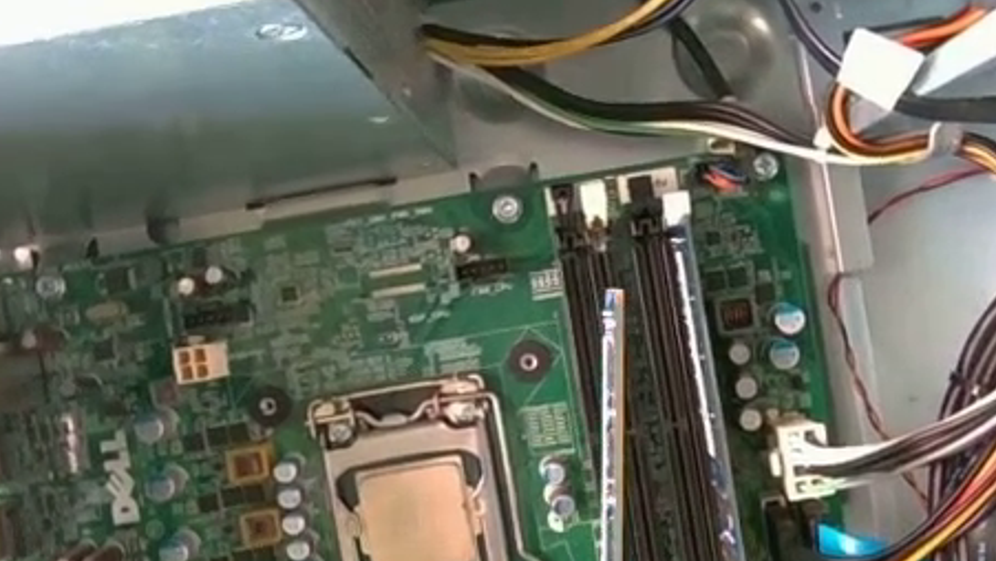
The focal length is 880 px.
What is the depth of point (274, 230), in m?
0.250
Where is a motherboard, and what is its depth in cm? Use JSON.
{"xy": [294, 467], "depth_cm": 24.3}
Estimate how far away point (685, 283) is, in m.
0.224
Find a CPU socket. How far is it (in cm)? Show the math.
Pixel: (414, 456)
Edge pixels: (334, 525), (513, 494)
Span in pixels = √((513 − 334)² + (525 − 494)²) = 182 px
Actual span ≈ 5.0 cm
Depth = focal length × actual span ÷ span in pixels = 880 × 5.0 ÷ 182 = 24.2 cm
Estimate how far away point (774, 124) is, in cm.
23.6
